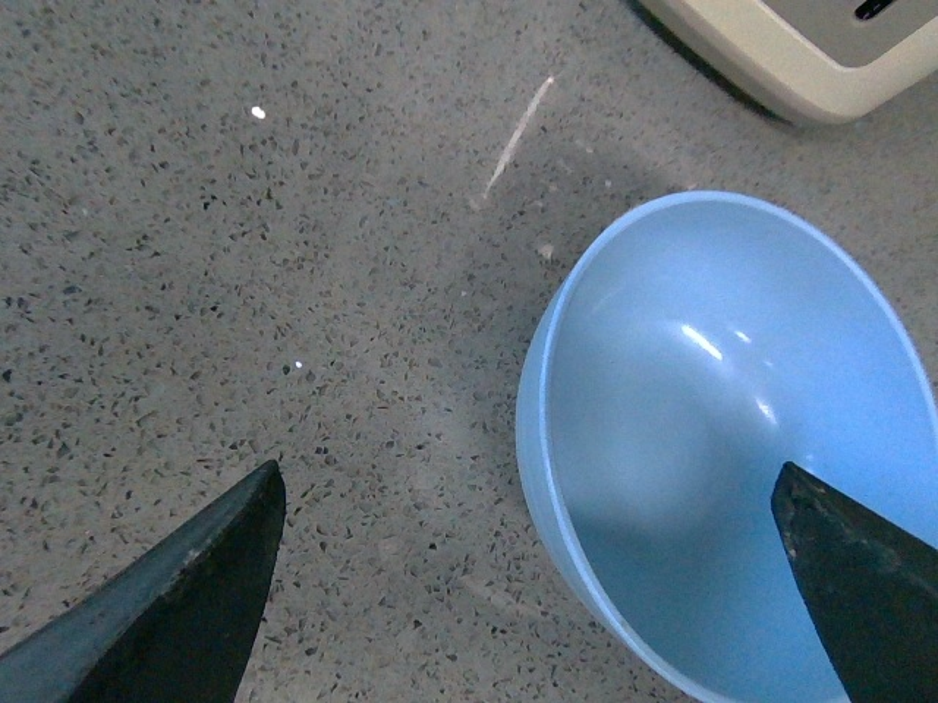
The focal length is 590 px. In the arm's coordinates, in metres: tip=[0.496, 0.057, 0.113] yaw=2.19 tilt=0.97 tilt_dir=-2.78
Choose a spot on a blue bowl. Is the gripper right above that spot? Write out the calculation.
Blue bowl: at (718, 441)
Spot straight below the gripper: (402, 529)
Error right in the picture ~ 0.114 m
Error up in the picture ~ 0.036 m
Picture right, in the arm's axes = (cos(yaw), sin(yaw)) = (cos(2.19), sin(2.19)) = (-0.580, 0.814)
Picture up, in the arm's axes = (-sin(yaw), cos(yaw)) = (-0.814, -0.580)
Move = error right * picture right + error up * picture up = 0.114 * (-0.580, 0.814) + 0.036 * (-0.814, -0.580) = (-0.095, 0.072) m
Goal = tip + move = (0.496, 0.057) + (-0.095, 0.072) = (0.401, 0.129) m
Length of the move = sqrt((-0.095)**2 + 0.072**2) = 0.119 m
Lined up (within 0.02 m)? 0.119 >= 0.02, so no
